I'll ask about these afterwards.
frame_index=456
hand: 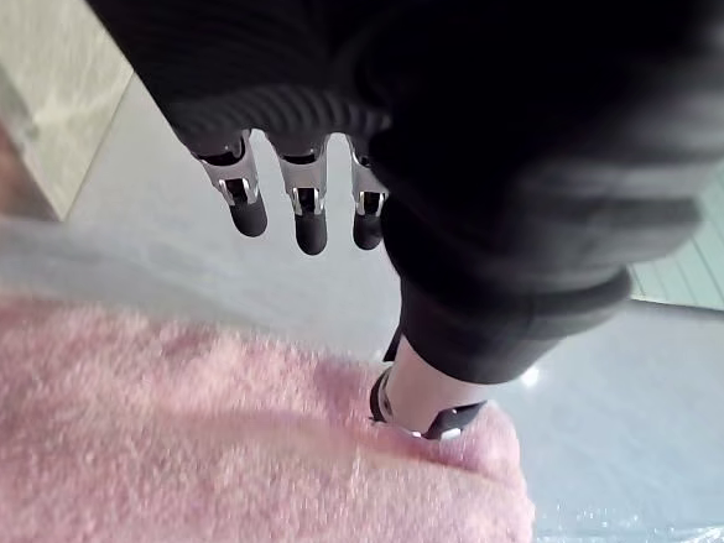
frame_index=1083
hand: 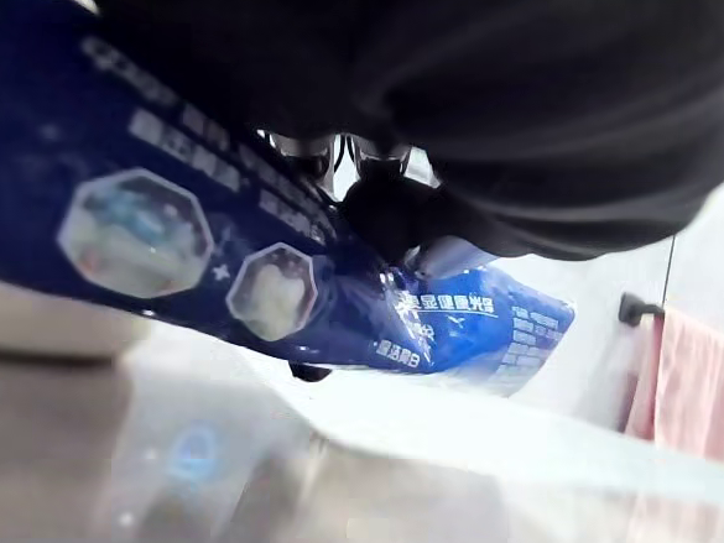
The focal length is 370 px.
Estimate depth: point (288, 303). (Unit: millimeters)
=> 73
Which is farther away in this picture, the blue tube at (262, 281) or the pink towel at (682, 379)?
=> pink towel
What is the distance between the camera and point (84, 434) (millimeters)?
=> 100
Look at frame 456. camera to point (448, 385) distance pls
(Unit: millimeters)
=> 113
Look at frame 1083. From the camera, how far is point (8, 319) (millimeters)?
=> 119
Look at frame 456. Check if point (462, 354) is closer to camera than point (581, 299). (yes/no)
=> No.
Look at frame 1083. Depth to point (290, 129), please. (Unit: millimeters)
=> 68
